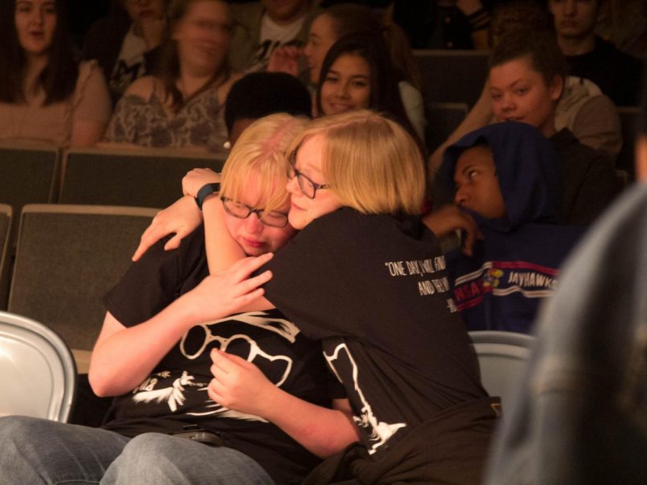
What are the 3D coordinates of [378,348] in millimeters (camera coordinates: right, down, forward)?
(92, 176, 3401)

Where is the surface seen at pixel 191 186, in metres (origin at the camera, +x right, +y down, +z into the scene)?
(-0.28, -0.12, 4.30)

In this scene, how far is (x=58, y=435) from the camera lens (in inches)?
143

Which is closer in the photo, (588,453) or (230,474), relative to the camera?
(588,453)

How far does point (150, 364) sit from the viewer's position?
12.4ft

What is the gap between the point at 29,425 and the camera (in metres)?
3.63

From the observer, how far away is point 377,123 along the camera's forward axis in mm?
3678

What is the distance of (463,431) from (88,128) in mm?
5404

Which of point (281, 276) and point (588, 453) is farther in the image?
point (281, 276)

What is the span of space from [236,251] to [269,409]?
16.4 inches

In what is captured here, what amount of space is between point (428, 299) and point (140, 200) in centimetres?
368

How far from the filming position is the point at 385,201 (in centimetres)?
359

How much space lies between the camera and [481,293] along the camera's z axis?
497 cm

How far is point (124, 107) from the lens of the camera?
819cm

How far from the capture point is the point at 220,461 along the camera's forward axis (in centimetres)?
344

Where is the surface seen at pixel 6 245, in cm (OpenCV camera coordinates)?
(-99, 1, 640)

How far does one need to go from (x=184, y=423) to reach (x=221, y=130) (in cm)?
400

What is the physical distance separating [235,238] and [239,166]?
0.15 metres

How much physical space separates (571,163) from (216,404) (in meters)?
2.10

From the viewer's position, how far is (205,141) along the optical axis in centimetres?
779

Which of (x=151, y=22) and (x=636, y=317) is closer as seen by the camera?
(x=636, y=317)

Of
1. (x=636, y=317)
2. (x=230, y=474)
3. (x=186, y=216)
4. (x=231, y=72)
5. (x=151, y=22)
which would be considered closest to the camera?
(x=636, y=317)

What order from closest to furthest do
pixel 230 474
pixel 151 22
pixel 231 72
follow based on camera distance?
pixel 230 474 < pixel 231 72 < pixel 151 22
